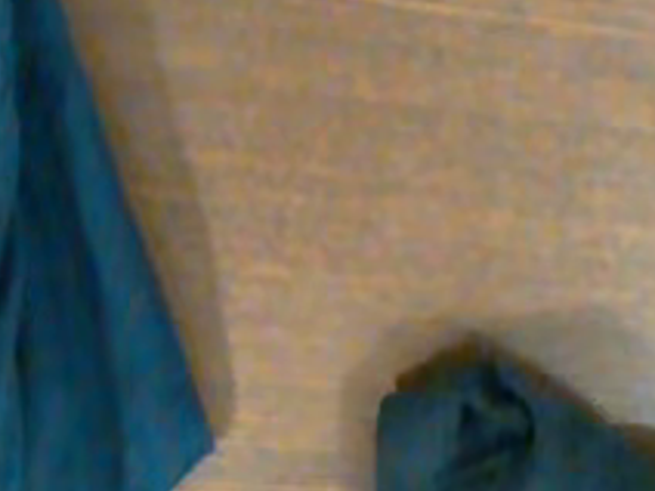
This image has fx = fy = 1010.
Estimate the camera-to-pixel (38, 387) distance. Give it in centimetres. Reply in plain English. Maybe 26.0 centimetres.
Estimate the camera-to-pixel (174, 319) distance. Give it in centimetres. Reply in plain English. Maybe 28.5 centimetres.
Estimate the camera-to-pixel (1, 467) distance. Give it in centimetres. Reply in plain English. Maybe 24.7 centimetres.
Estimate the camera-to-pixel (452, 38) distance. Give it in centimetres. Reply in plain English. Maybe 27.5 centimetres.
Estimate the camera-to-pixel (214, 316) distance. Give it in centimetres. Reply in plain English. Maybe 28.5 centimetres.
